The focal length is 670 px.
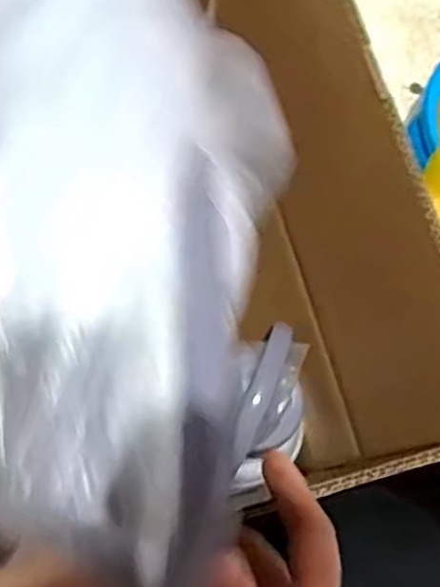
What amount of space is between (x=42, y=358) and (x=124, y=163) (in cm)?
8.9

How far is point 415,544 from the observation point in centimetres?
43.0

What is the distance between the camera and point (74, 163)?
285mm

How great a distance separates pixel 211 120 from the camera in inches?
12.12

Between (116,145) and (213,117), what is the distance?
0.154ft

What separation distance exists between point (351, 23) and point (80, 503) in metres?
0.37

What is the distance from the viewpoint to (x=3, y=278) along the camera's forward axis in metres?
0.26

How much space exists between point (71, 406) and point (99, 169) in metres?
0.10

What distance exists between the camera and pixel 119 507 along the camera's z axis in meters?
0.23

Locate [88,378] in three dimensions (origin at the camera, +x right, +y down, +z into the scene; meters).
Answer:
(-0.049, 0.032, 0.244)

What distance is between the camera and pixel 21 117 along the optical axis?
0.30m

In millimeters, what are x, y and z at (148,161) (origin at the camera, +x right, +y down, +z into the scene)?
(-30, -54, 284)

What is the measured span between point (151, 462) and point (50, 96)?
0.557 ft

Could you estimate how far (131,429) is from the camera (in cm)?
23.5

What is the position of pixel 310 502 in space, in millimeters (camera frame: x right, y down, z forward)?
(39, 91, 289)

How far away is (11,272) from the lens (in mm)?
264

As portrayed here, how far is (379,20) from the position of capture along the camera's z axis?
0.57 metres
